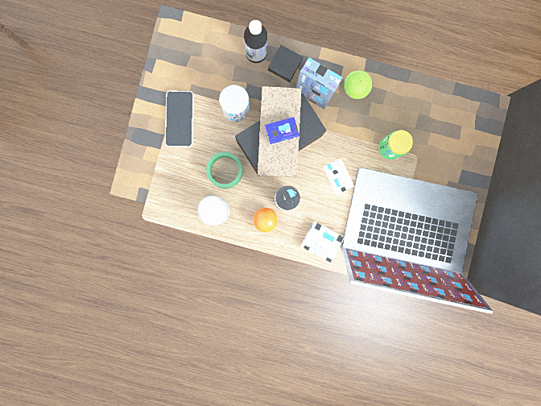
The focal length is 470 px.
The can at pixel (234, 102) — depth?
3.9 feet
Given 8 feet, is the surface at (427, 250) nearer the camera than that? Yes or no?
yes
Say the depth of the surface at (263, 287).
7.2 feet
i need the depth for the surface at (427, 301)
7.3 feet
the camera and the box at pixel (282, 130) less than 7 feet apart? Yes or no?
yes
